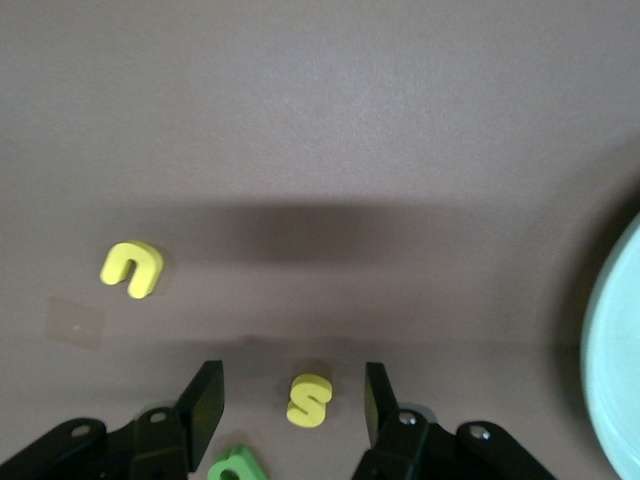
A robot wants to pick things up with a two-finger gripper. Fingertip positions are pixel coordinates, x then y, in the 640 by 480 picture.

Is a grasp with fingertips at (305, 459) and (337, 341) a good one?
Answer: Yes

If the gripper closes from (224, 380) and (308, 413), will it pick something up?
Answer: No

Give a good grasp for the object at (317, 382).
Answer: [[294, 434], [319, 360]]

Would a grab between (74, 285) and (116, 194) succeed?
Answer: No

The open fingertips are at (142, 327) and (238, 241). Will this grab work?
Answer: No

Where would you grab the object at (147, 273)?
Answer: [[96, 242], [179, 288]]

